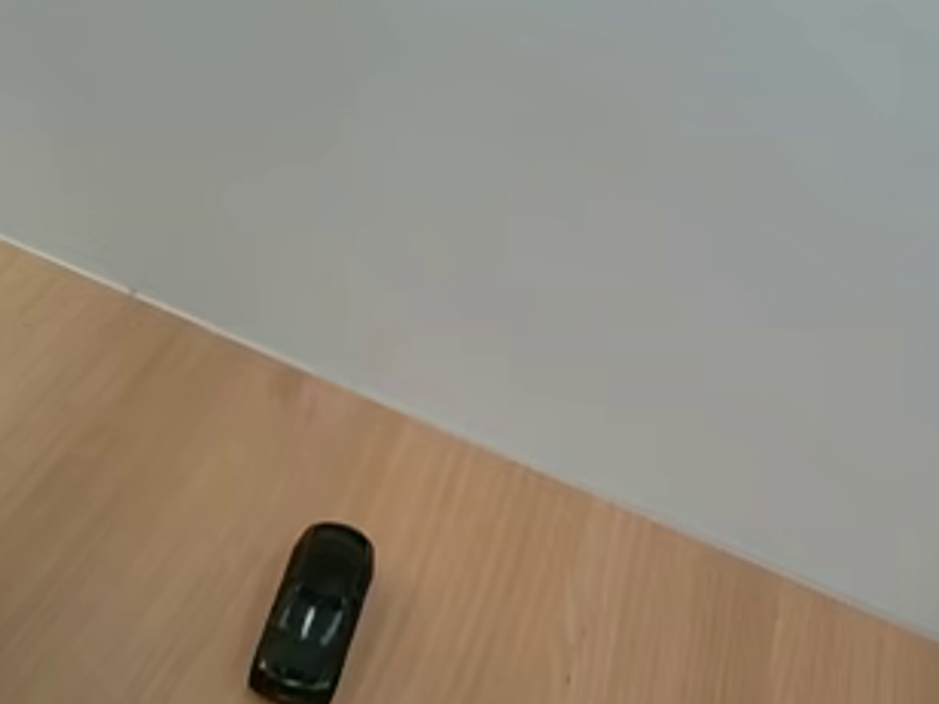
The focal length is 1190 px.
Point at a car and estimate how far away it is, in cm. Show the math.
Pixel: (330, 574)
Endpoints: (275, 602), (356, 628)
Size in the image = sqrt((356 - 275)^2 + (628 - 602)^2) = 85 px
Real size ≈ 2.7 cm
Depth = focal length * real size / size in the image = 1190 * 2.7 / 85 = 37.8 cm
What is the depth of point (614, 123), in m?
0.381
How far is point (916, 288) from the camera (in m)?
0.394
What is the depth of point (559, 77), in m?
0.375
